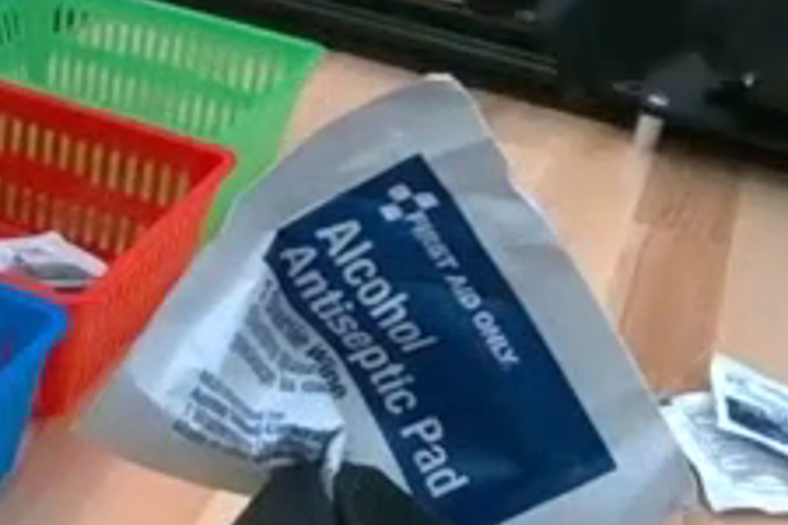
Longest visible extent of the dark blue label in centimetres? No need to be exact. Answer in JSON.
Answer:
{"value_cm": 3}
is the dark blue label over 3.7 cm wide
Answer in JSON.
Answer:
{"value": false}
